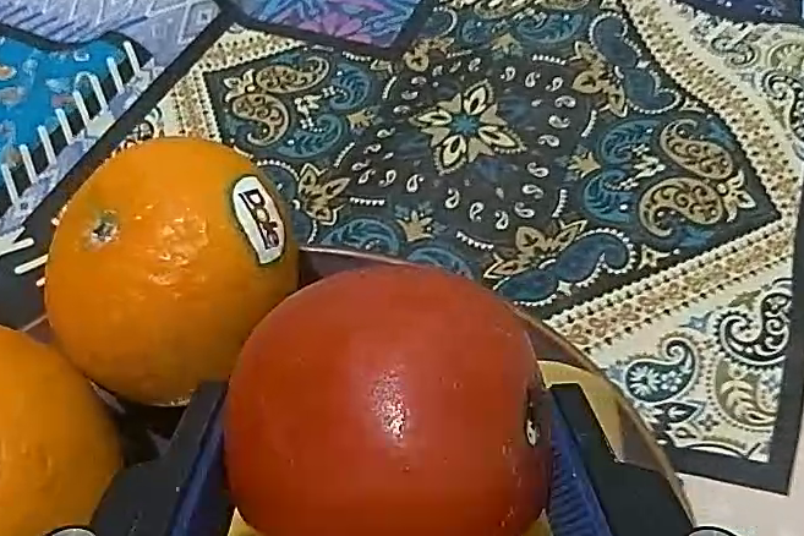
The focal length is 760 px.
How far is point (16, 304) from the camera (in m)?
0.22
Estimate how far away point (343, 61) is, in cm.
28.5
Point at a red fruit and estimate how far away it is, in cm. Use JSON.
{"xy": [388, 406], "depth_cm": 9.2}
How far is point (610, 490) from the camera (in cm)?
8.8
